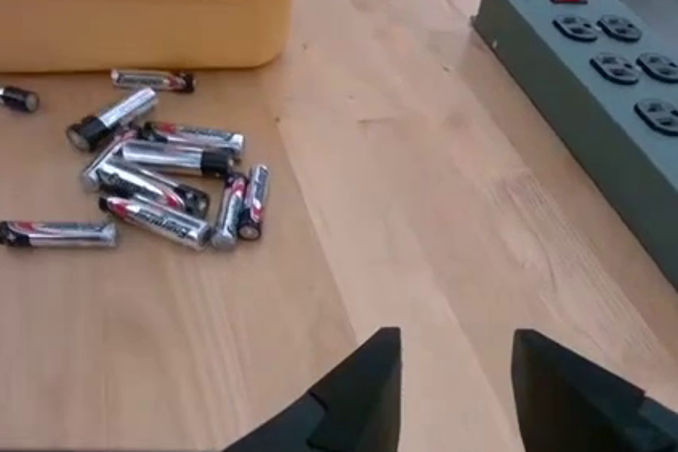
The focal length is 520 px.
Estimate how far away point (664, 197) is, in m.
0.27
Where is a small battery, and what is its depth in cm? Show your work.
Location: (177, 226)
Opposite edges: (102, 198), (208, 238)
Size in the image = sqrt((208 - 102)**2 + (238 - 198)**2) = 113 px
True size ~ 4.9 cm
Depth = focal length * true size / size in the image = 520 * 4.9 / 113 = 22.5 cm
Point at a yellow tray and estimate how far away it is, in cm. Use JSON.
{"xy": [28, 16], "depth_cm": 25.4}
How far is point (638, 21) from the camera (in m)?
0.39
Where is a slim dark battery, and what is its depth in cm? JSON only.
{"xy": [252, 213], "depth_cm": 23.8}
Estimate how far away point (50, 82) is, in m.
0.28
